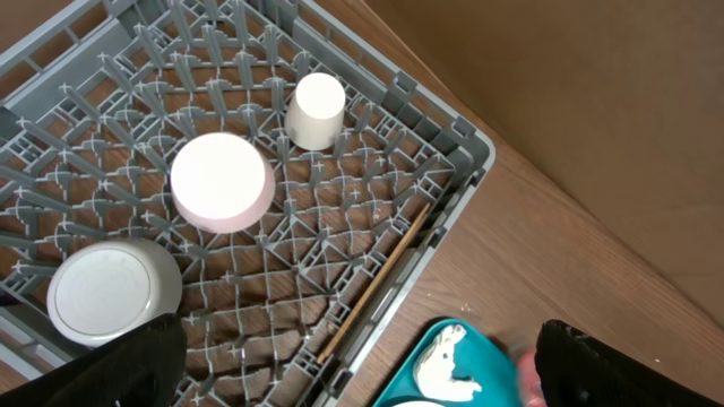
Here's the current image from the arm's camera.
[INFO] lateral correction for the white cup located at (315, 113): left
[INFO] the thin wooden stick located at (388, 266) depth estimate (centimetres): 48.6
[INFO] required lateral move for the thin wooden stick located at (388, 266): right
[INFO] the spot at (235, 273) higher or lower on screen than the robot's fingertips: higher
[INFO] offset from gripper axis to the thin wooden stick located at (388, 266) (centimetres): 3.4 right, 21.5 down
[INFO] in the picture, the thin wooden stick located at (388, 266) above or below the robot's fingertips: above
